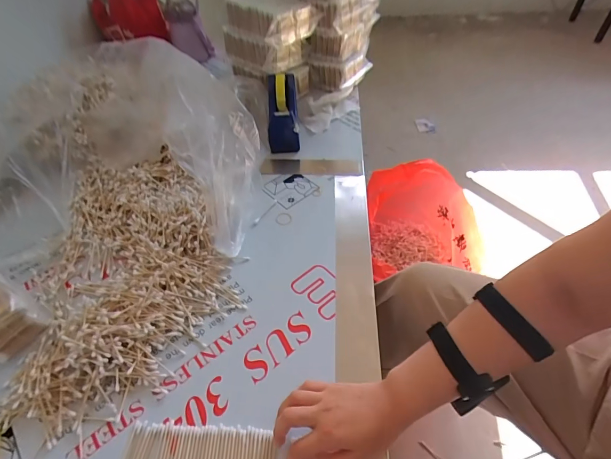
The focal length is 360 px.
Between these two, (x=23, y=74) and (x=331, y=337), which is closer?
(x=331, y=337)

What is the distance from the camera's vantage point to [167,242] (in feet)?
2.03

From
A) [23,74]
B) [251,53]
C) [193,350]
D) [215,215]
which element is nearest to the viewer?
[193,350]

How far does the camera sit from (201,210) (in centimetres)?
63.9

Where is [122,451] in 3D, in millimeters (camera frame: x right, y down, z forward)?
(-224, 271, 438)

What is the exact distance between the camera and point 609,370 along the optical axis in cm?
38.8

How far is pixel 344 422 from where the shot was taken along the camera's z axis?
0.39m

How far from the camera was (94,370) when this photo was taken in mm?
478

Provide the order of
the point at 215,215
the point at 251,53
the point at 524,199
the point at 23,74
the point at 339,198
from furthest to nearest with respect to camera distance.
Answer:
the point at 524,199, the point at 251,53, the point at 23,74, the point at 339,198, the point at 215,215

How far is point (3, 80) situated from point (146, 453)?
0.87m

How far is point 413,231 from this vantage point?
3.382 feet

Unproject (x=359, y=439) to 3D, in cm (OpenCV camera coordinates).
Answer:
(5.7, 22.2, 37.8)

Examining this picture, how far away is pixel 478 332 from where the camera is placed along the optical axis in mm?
366

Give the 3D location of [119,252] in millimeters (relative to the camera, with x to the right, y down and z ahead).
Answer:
(-335, 41, 645)

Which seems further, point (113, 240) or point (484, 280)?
point (113, 240)

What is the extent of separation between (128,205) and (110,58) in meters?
0.41

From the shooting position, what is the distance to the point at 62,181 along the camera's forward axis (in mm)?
699

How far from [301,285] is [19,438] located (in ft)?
1.38

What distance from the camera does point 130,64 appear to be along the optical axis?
858 millimetres

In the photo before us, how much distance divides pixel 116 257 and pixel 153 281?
139mm

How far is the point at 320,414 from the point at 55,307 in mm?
458

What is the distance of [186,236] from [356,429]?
40.3 centimetres

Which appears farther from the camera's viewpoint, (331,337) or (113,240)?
(113,240)
